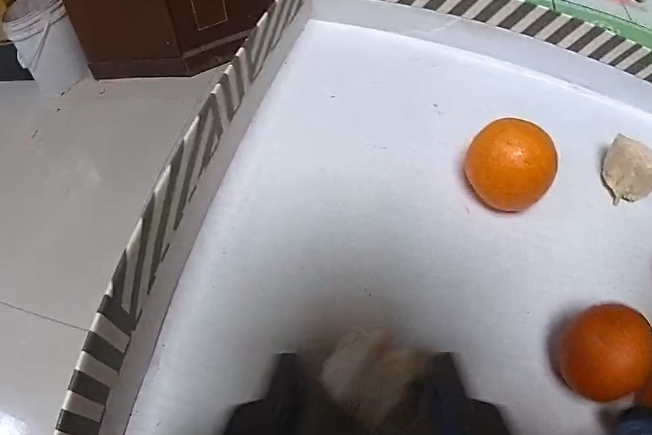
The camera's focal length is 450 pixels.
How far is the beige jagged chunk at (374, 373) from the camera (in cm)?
11.0
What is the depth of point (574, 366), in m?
0.12
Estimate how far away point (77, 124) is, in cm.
125.8
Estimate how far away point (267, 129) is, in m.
0.17
